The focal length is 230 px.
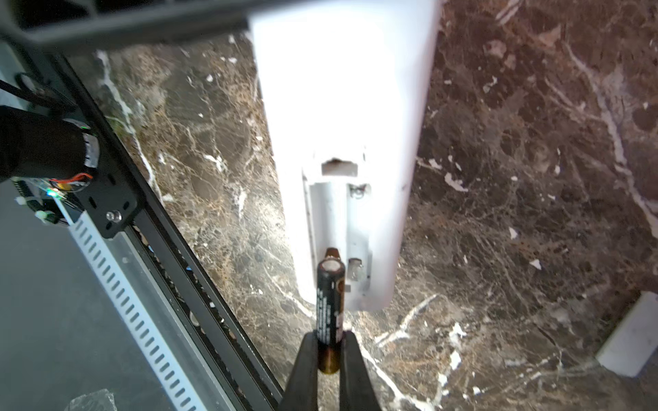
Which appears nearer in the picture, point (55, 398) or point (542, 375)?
point (542, 375)

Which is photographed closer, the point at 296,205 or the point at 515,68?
the point at 296,205

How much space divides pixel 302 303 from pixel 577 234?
0.235m

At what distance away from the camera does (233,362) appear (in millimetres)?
252

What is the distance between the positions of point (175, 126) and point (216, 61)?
0.080 metres

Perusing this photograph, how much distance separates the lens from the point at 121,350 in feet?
0.935

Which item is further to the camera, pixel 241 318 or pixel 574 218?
pixel 241 318

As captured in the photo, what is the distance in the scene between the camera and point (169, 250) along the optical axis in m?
0.267

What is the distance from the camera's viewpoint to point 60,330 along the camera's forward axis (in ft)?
1.004

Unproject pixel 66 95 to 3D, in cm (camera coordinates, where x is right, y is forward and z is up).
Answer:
(-31.6, 28.0, 13.5)

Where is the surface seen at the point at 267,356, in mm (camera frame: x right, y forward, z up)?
(-62, 243, -141)

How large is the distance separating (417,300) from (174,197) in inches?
10.76

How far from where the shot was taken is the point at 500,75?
18.3cm

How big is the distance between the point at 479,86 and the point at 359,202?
178mm

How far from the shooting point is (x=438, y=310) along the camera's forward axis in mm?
202

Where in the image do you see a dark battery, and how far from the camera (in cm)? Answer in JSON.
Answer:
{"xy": [330, 302], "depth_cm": 8.2}

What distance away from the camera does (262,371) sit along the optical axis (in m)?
0.245

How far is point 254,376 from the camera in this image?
24.8 cm

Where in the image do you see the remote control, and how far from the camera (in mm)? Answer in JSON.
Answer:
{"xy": [345, 106], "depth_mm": 64}
